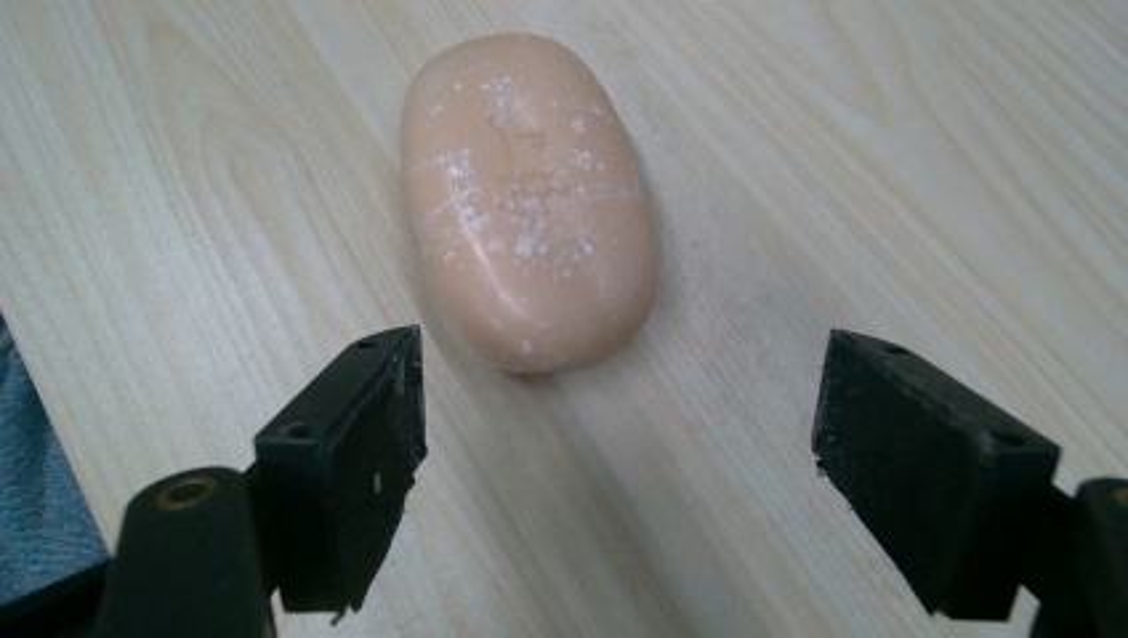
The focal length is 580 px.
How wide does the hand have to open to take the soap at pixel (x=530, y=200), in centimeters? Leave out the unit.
5.7
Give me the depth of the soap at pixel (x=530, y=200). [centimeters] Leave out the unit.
13.5
